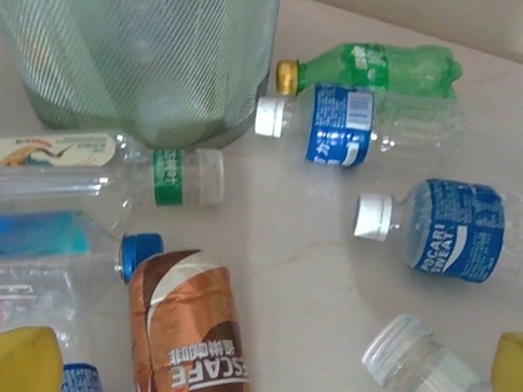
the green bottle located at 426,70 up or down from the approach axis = down
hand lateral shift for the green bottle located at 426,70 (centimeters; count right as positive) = 12.7
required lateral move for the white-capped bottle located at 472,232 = right
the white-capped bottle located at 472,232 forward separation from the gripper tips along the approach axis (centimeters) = 18.4
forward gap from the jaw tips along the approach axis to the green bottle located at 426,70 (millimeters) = 349
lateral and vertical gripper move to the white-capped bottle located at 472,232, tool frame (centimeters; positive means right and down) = (11.9, 9.1)
